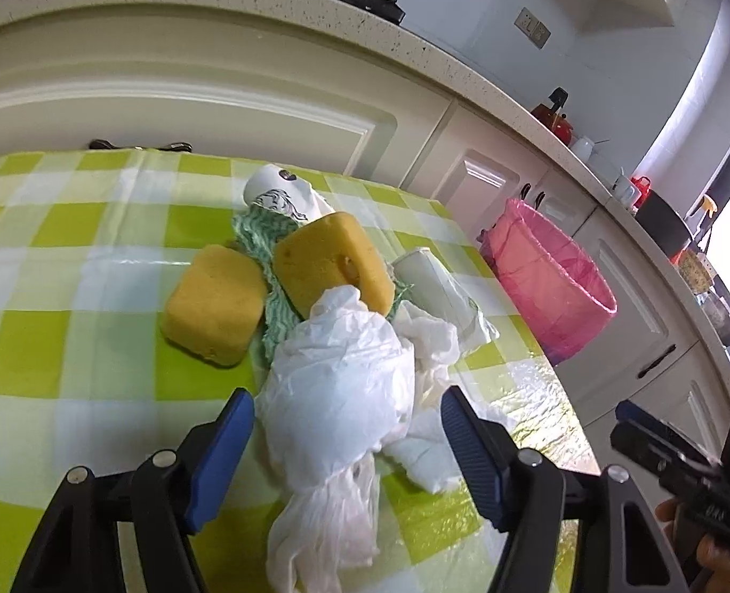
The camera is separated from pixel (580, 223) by 29.2in.
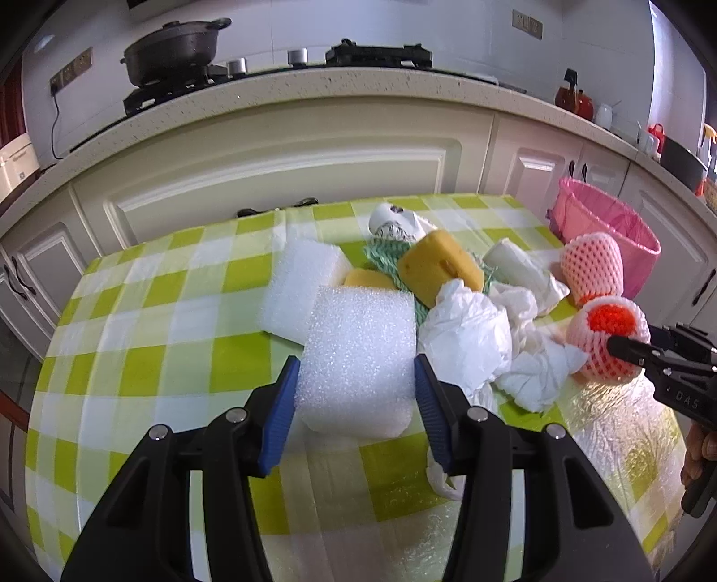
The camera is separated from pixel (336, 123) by 13.0in.
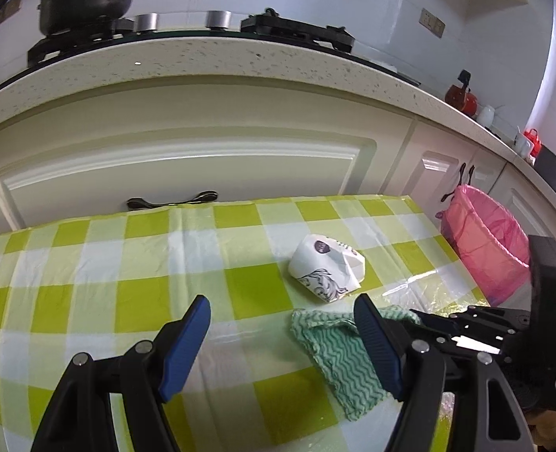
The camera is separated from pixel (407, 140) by 14.2in.
